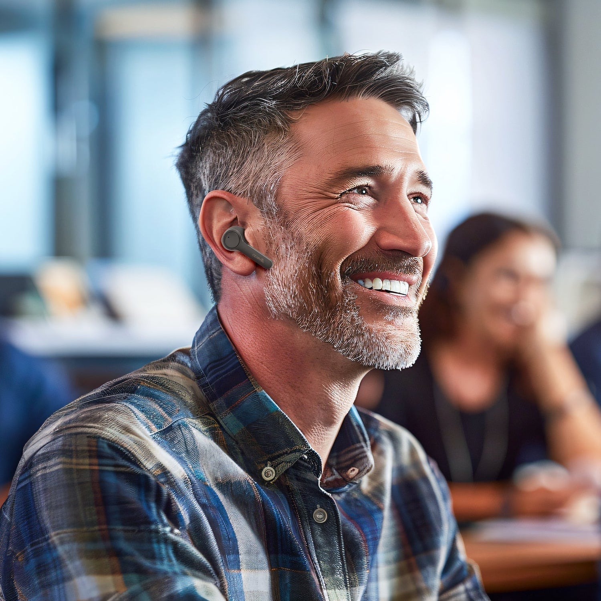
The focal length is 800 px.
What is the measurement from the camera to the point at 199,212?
2.58ft

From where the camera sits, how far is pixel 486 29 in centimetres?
534

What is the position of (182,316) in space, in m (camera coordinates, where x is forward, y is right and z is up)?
(4.07, -0.60, -0.08)

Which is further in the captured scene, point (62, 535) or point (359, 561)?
point (359, 561)

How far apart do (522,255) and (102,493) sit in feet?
5.93

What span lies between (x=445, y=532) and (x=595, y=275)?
3.23 m

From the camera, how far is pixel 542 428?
2.48m

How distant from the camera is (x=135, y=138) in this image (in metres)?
5.11

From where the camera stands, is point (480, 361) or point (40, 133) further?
point (40, 133)

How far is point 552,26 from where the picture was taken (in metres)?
5.39

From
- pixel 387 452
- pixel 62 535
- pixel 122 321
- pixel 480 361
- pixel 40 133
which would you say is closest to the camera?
pixel 62 535

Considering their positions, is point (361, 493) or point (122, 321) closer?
point (361, 493)

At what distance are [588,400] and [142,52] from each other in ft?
12.2

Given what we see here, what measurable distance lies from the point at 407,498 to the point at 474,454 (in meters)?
1.55

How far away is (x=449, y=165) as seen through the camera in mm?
5191

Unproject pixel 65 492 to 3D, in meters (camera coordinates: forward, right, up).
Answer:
(0.60, -0.18, -0.15)

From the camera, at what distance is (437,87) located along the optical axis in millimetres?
5121

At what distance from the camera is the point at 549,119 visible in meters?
5.38

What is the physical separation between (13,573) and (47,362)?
5.09 feet

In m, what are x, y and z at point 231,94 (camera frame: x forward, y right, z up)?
(0.77, -0.07, 0.20)

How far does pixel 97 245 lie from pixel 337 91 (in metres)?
4.49

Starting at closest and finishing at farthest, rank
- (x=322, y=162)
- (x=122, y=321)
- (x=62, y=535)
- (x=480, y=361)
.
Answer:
(x=62, y=535) → (x=322, y=162) → (x=480, y=361) → (x=122, y=321)

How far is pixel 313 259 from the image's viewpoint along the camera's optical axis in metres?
0.73
